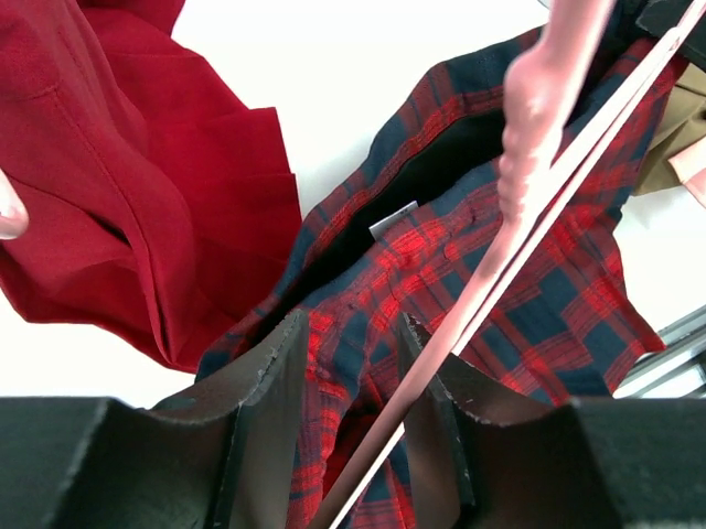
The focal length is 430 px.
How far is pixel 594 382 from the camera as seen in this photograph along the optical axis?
0.400 m

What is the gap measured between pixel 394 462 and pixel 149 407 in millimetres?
226

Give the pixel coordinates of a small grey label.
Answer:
(394, 219)

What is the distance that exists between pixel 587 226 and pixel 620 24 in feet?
0.671

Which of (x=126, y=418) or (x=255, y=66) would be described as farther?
(x=255, y=66)

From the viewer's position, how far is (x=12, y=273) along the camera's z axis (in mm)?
260

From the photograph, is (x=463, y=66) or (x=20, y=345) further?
(x=20, y=345)

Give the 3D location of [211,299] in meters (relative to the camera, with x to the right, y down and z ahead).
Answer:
(-0.131, 0.028, 0.387)

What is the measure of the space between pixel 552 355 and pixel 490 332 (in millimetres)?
62

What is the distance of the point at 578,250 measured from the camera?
0.406 meters

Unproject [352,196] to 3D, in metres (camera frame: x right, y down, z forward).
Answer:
(-0.003, -0.039, 0.236)

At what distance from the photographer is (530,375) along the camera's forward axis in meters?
0.405

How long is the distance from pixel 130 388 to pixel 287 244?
0.636 ft

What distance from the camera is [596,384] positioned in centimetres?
40.0

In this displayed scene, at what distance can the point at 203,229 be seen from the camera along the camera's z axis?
399 millimetres

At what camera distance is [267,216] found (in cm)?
41.3

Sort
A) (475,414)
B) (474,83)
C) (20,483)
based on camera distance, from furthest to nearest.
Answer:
1. (474,83)
2. (475,414)
3. (20,483)

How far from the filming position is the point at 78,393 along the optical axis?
15.18 inches
